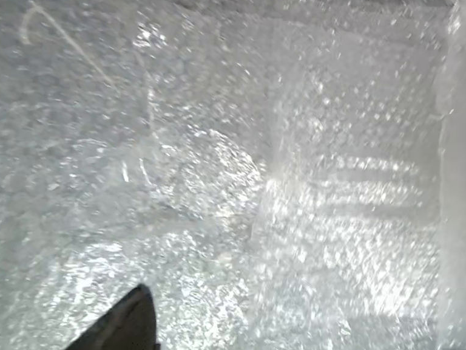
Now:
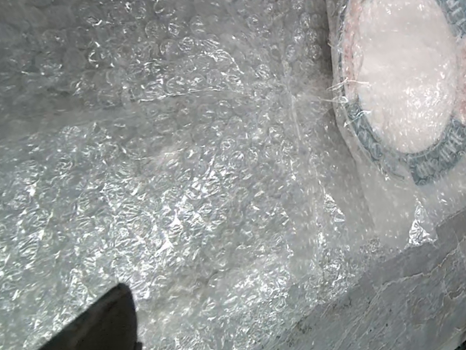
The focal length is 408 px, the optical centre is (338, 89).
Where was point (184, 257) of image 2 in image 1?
[225, 342]
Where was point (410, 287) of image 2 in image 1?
out of view
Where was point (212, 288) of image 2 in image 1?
out of view
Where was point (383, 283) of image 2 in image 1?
out of view
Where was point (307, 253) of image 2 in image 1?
out of view
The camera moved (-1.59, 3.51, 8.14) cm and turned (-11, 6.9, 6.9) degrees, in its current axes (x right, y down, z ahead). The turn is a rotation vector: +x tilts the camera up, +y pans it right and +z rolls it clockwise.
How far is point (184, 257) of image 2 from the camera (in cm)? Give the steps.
Match in image 1: (225, 342)
Lens distortion: small, but non-square pixels can throw off triangulation
Depth ~ 21.1 cm
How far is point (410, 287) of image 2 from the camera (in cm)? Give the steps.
Match in image 1: out of view, so can't triangulate
Depth ~ 33.2 cm
